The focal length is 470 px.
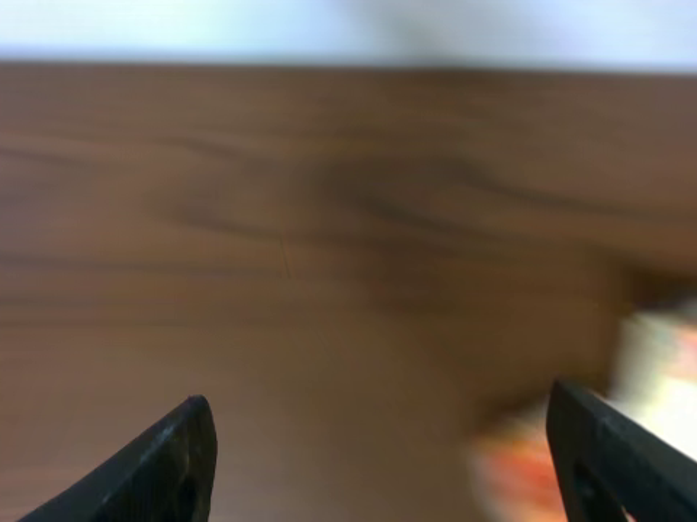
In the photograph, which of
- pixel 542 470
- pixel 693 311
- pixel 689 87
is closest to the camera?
pixel 542 470

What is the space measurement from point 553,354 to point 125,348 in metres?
0.231

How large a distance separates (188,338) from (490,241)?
0.176 m

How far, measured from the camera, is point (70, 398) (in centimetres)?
24.1

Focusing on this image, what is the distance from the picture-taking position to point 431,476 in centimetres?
24.0

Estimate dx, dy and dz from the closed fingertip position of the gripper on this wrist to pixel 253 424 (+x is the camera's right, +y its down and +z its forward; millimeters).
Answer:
(-52, 49, 147)

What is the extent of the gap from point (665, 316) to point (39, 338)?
34.5cm

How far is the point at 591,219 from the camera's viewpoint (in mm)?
280

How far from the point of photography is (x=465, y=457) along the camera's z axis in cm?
24.3

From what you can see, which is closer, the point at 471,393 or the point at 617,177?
the point at 471,393

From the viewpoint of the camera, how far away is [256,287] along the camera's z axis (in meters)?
0.259

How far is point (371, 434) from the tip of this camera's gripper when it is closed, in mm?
159

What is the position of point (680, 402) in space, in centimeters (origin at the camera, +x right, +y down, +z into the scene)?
(18.6, 8.0, 25.5)

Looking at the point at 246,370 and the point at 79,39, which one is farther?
the point at 79,39

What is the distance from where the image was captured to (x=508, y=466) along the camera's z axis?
0.795 ft

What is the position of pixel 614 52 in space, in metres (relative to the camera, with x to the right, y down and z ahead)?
(0.180, -0.141, 0.307)

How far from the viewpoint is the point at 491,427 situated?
24.7cm

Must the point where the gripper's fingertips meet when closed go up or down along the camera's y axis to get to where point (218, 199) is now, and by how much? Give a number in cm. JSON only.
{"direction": "up", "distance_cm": 6.9}

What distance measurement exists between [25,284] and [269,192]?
0.137 m

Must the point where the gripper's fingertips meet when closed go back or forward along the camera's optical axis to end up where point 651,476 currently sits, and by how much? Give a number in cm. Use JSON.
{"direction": "back", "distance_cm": 3.6}

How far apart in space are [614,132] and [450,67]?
4.50 inches

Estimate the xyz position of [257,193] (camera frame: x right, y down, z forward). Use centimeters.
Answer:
(-5.2, -3.9, 27.3)

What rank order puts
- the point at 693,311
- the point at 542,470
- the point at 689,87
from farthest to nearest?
the point at 689,87, the point at 693,311, the point at 542,470

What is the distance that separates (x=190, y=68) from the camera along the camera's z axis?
0.949ft

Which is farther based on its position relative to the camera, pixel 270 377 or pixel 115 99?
pixel 115 99

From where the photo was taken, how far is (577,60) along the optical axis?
0.305 meters

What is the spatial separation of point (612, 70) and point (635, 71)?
0.017 m
